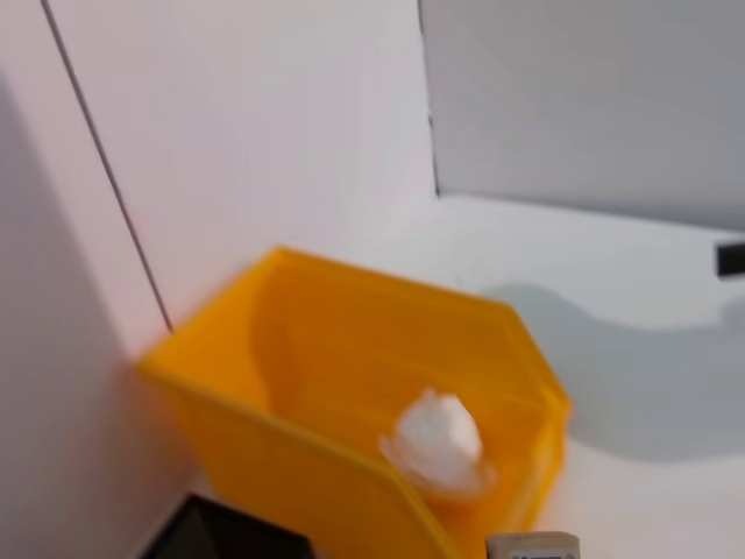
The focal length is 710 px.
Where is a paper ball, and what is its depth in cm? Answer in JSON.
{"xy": [437, 443], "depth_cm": 42.5}
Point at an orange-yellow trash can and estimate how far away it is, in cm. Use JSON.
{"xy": [292, 397], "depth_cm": 53.2}
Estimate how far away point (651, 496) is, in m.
0.434
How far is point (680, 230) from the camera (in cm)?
66.6
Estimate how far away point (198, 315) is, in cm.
45.4
